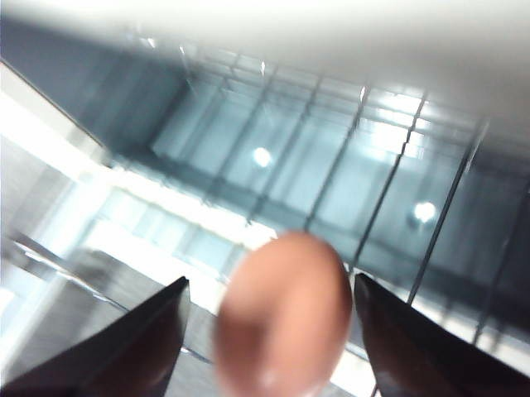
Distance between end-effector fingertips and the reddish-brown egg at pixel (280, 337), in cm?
1.9 cm
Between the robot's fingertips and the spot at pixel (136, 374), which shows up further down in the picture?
the spot at pixel (136, 374)
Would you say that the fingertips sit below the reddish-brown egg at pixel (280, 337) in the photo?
no
